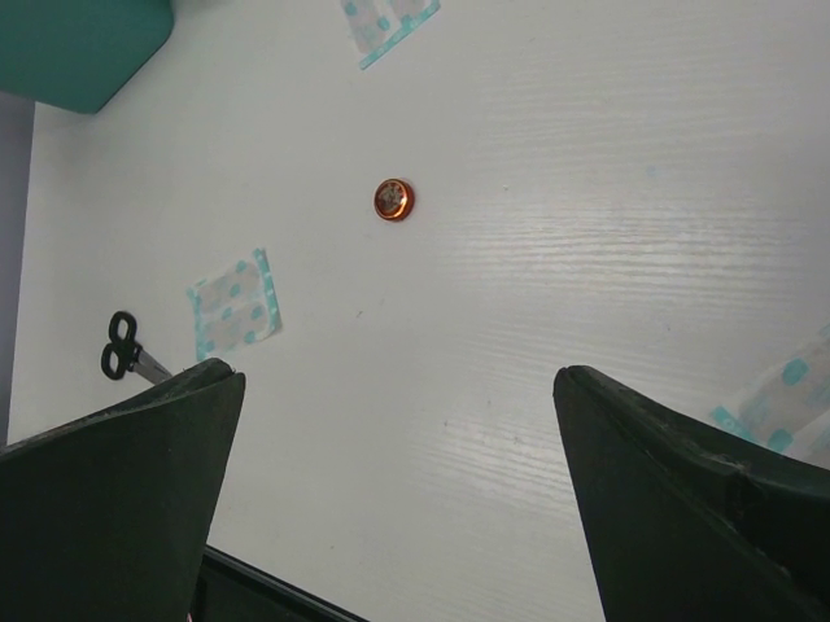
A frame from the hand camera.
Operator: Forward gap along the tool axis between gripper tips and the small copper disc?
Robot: 194 mm
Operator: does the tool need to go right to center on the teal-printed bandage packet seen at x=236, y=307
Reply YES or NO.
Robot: NO
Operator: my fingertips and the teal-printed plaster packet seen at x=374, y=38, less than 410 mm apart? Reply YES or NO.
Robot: YES
